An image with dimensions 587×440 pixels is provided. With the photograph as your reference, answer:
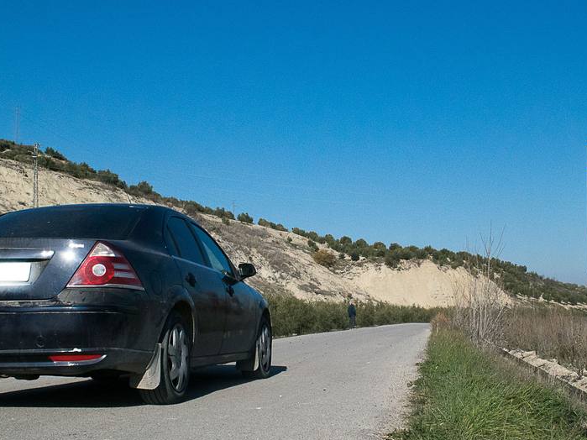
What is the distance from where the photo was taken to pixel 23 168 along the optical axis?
4890 cm

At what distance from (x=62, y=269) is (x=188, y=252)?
1.86m

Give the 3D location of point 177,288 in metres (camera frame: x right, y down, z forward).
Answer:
(-0.96, 0.57, 6.62)

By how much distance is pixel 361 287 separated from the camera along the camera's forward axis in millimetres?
74706

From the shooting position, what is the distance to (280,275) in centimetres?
5823

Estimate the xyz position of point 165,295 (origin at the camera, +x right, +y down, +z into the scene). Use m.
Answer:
(-1.02, 0.61, 6.37)

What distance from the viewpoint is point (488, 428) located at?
4.83 meters

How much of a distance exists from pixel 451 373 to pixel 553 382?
1.72 metres

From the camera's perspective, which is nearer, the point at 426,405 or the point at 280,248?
the point at 426,405

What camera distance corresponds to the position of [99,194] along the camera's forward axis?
2091 inches

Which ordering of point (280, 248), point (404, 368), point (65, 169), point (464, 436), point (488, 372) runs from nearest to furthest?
point (464, 436) → point (488, 372) → point (404, 368) → point (65, 169) → point (280, 248)

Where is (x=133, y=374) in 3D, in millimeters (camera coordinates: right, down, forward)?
(-1230, 1188, 6164)

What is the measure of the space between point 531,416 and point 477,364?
12.8ft

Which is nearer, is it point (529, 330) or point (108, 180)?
point (529, 330)

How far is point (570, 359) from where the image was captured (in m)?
13.1

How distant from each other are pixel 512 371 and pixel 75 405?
5.10 metres

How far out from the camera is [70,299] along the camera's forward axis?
5679mm

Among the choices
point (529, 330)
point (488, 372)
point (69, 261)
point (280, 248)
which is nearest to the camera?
point (69, 261)

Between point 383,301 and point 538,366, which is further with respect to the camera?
point 383,301

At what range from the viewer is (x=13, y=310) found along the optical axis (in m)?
5.67

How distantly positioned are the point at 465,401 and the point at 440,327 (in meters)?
20.7

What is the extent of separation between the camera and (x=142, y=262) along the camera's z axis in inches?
244

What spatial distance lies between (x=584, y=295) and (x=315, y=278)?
100 feet
